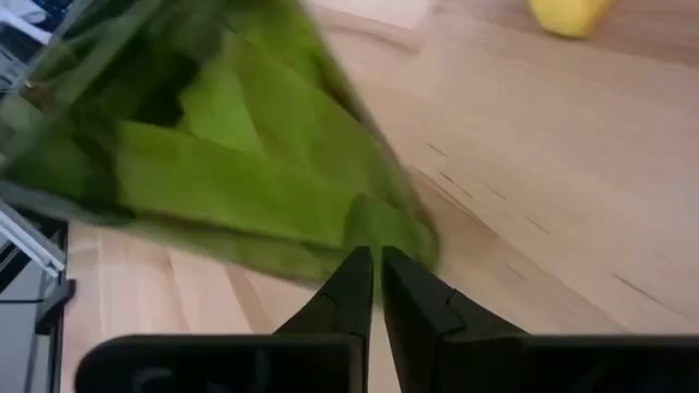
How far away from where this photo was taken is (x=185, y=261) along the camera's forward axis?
0.29 meters

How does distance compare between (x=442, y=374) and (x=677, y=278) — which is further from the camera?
(x=677, y=278)

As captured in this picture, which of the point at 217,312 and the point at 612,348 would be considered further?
the point at 217,312

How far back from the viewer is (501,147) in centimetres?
18.7

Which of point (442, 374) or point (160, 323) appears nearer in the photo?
point (442, 374)

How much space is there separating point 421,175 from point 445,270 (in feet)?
0.20

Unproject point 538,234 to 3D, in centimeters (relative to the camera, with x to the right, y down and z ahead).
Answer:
(8.4, 1.5, 15.7)

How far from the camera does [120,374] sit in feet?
0.12

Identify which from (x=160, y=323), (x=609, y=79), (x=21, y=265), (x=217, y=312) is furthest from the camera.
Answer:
(x=21, y=265)

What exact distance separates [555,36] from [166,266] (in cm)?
32.9

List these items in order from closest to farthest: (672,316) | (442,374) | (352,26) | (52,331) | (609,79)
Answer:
(442,374), (672,316), (609,79), (352,26), (52,331)

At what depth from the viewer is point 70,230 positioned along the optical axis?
47.0cm

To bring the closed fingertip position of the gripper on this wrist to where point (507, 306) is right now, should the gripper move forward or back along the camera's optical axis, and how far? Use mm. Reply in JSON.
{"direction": "forward", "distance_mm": 41}

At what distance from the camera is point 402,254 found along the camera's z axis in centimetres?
10.0

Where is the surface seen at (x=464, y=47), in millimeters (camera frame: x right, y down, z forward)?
(77, -102, 237)

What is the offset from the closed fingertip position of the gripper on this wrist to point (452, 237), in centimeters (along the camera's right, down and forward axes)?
(4.1, 0.0, 6.9)

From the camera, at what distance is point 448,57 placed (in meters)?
0.24

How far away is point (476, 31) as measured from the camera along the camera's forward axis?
0.24 m

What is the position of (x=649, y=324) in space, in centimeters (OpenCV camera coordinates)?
(10.5, 4.4, 12.4)

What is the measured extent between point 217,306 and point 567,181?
0.22 m

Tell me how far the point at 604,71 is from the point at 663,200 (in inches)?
2.94

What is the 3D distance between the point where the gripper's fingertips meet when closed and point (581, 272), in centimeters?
9.0

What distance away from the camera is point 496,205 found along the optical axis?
174mm

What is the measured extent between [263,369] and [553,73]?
8.40 inches

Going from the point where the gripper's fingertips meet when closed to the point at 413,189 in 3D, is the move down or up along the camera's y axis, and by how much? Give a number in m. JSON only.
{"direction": "up", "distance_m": 0.024}

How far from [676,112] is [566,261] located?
80 millimetres

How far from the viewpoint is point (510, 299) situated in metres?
0.15
